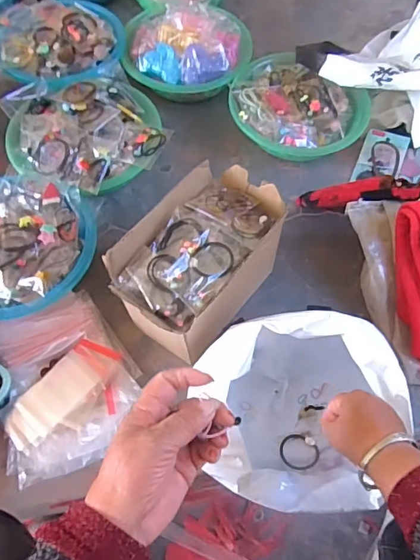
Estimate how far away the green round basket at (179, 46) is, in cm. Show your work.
Endpoints: (122, 56), (252, 55)
Actual span ≈ 24.2 cm
Apparent span = √((252 − 122)² + (56 − 55)²) = 130 px
Focal length ≈ 460 px
Depth = focal length × actual span ÷ apparent span = 460 × 24.2 ÷ 130 = 85.6 cm
